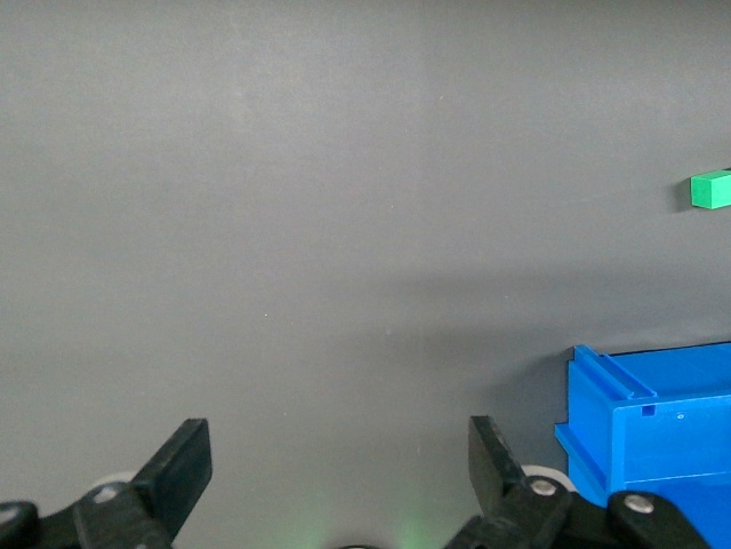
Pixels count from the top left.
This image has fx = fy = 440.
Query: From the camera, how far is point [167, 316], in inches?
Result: Approximately 22.5 in
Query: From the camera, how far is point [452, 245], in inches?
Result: Approximately 21.6 in
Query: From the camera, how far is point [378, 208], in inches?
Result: Approximately 21.1 in
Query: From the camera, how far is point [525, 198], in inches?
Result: Approximately 21.0 in
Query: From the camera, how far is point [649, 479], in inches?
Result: Approximately 24.3 in
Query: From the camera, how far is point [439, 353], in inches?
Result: Approximately 23.0 in
